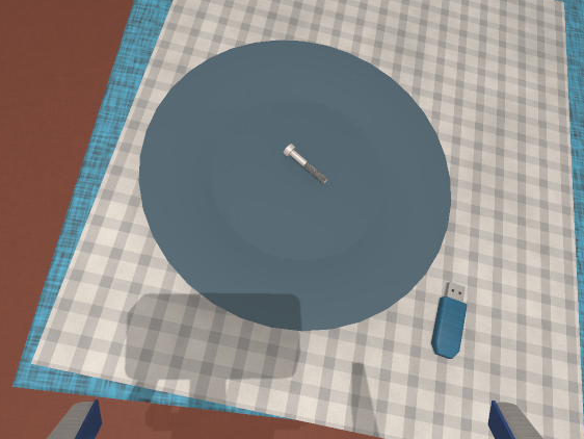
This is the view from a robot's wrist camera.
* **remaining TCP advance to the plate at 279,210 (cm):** 22.5
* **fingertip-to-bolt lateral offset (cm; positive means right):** 0.7
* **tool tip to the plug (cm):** 23.5
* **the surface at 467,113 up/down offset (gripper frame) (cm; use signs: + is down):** -1.9
